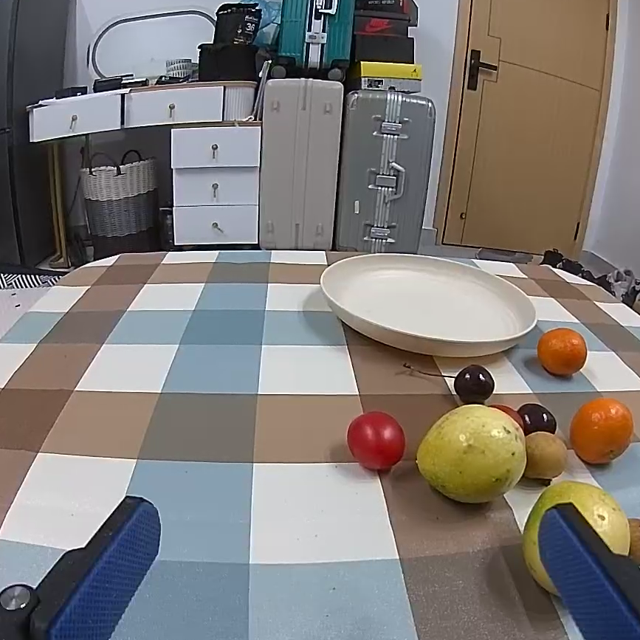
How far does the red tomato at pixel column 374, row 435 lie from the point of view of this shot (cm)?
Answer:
25.8 centimetres
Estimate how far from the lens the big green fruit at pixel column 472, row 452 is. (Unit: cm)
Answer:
22.5 centimetres
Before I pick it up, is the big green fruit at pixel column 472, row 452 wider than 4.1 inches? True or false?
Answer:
False
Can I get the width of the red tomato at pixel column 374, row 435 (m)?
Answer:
0.033 metres
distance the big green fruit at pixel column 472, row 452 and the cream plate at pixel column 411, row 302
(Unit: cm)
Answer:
28.4 centimetres
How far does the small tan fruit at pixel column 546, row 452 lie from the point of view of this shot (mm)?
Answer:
254 millimetres
